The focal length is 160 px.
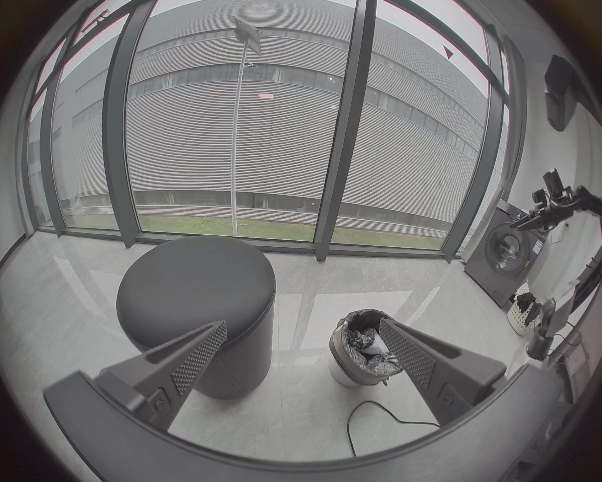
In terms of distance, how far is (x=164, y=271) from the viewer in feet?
0.809

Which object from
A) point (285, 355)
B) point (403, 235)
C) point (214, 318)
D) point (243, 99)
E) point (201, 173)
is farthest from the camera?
point (403, 235)

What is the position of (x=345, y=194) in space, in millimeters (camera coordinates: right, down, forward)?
(298, -310, 1033)

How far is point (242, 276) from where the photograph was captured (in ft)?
0.950

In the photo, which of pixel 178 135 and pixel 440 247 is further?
pixel 440 247

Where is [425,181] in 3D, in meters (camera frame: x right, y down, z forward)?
(0.962, -0.461, 1.018)

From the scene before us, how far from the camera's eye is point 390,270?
3.686ft

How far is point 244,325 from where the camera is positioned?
0.217 meters

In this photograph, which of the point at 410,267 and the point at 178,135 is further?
the point at 410,267

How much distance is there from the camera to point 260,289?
0.278 meters

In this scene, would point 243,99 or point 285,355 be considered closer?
point 285,355

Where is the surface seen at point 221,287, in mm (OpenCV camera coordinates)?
(-134, 77, 254)

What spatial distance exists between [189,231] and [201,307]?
1076 millimetres

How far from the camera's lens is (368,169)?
953 mm

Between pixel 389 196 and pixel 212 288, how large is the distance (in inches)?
47.67

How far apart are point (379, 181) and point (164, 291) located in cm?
119.7

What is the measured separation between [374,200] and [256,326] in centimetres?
111.0

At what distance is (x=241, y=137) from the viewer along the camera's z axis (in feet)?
2.583

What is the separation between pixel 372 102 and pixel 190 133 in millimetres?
1084

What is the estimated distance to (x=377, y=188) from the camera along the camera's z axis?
1027mm

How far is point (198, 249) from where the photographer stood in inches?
12.79

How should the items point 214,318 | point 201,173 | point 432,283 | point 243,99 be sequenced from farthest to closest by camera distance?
point 432,283 → point 201,173 → point 243,99 → point 214,318

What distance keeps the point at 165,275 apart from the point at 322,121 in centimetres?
99.0
